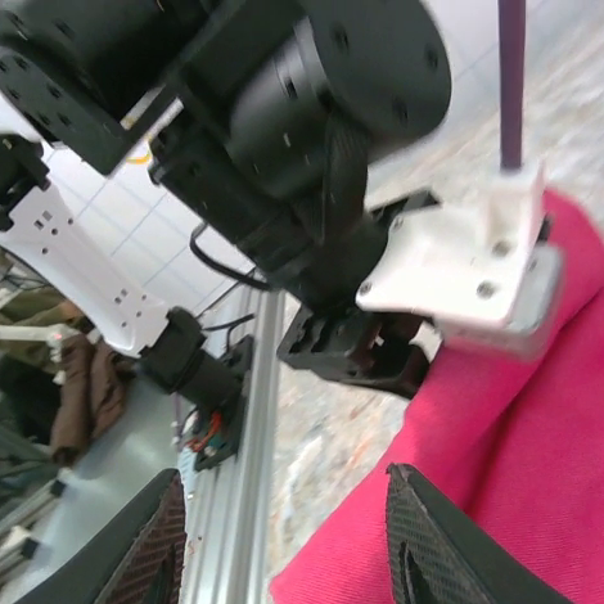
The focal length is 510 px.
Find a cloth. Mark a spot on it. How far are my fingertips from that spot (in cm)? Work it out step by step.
Where the fingertips would meet: pixel (285, 495), depth ≈ 9.5 cm
Cloth: pixel (97, 373), depth ≈ 98.3 cm
Forward = object depth - fingertip depth = 98.3 - 9.5 = 88.8 cm
Right of the fingertips ≈ -35.0 cm
Down from the fingertips ≈ 8.9 cm
Straight-line distance = √(forward² + right² + down²) = √(88.8² + (-35.0)² + 8.9²) = 95.9 cm
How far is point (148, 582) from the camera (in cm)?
7.1
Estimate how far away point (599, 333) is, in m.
0.258
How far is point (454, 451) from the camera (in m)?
0.229
